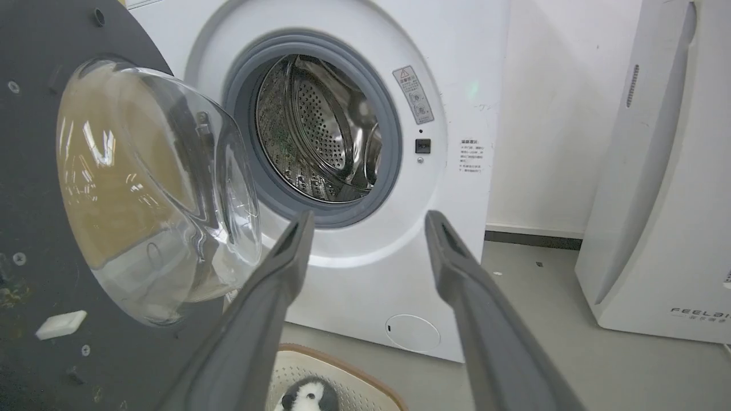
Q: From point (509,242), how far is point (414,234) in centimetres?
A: Around 64.9 centimetres
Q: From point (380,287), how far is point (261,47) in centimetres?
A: Around 46.1 centimetres
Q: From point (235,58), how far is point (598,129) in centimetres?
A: Around 88.0 centimetres
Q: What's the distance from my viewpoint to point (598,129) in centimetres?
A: Around 72.8 centimetres
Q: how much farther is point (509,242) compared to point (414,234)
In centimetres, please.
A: Around 49.1 centimetres
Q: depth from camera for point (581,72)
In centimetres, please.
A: Around 68.9 centimetres
